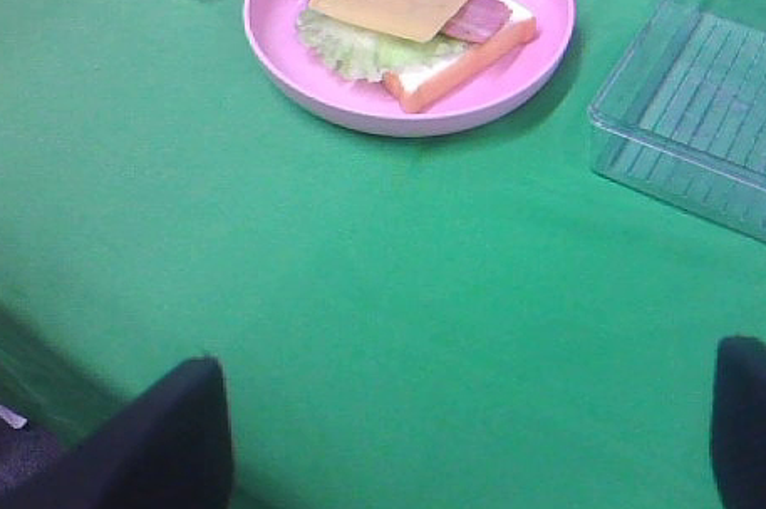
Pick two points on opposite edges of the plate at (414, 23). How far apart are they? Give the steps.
Actual span ≈ 19.9 cm
Edge pixels: (245, 23), (572, 23)
Span in pixels = 572 - 245 = 327 px
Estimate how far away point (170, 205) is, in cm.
45.2
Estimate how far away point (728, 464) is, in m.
0.115
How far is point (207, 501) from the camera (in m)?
0.108
